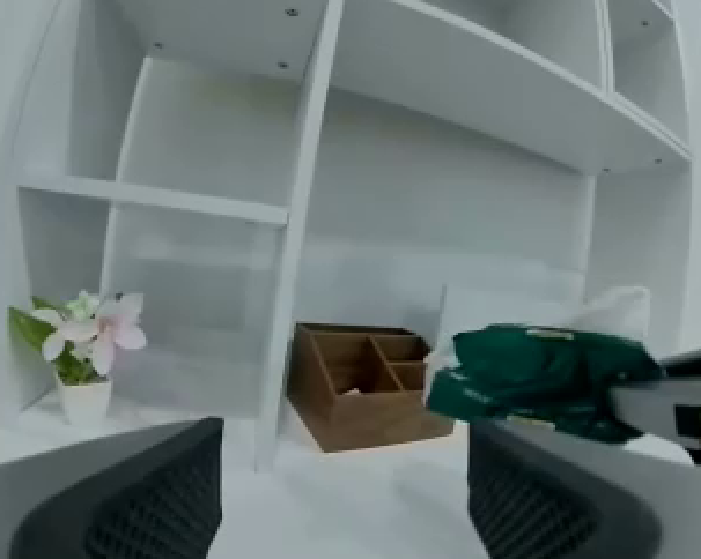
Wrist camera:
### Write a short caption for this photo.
Robot gripper facing a white shelving unit

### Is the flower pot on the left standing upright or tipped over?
Standing upright

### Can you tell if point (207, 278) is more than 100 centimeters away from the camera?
No.

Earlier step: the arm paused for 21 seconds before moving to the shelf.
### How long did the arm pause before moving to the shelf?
The arm paused for 21 seconds.

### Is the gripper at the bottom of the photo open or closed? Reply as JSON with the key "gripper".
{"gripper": "open"}

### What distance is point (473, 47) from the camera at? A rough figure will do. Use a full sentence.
The estimated depth of point (473, 47) from the camera is 36 centimeters.

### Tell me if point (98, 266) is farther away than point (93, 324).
Yes.

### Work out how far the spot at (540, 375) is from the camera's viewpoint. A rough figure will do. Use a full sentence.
In camera coordinates, the spot at (540, 375) has a depth of 22 centimeters.

